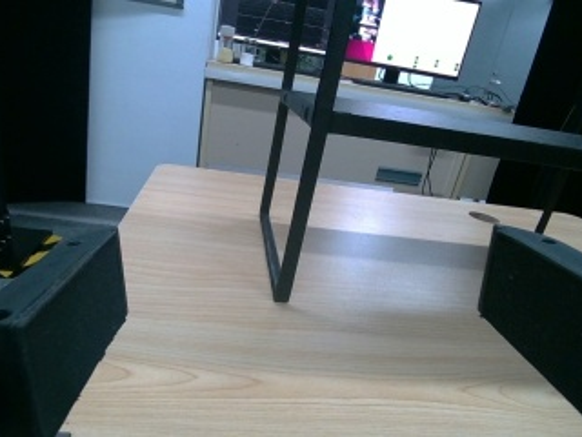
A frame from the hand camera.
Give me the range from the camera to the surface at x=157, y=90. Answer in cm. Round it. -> 158 cm
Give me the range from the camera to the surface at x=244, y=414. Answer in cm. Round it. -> 23 cm
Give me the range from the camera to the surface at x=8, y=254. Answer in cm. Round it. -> 135 cm
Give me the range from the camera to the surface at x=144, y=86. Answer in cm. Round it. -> 157 cm
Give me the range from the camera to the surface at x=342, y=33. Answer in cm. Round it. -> 28 cm
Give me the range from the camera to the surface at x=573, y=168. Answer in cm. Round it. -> 34 cm
